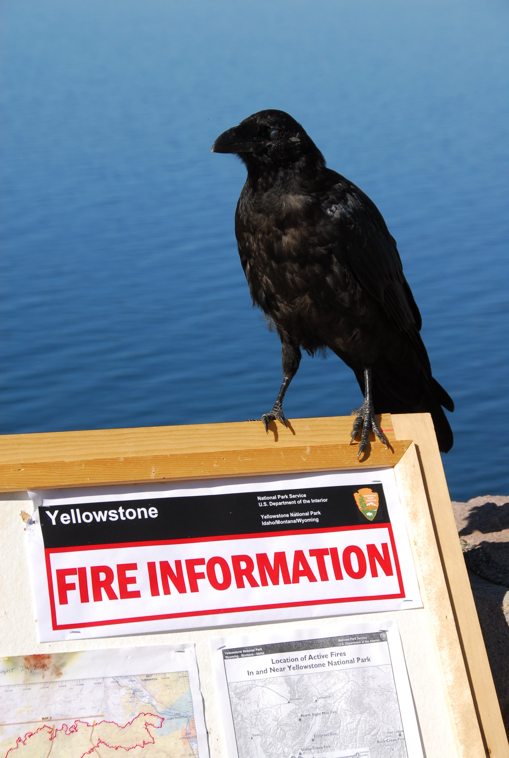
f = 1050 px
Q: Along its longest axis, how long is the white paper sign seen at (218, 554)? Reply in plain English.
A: Measured end to end, the white paper sign seen at (218, 554) is approximately 42 cm.
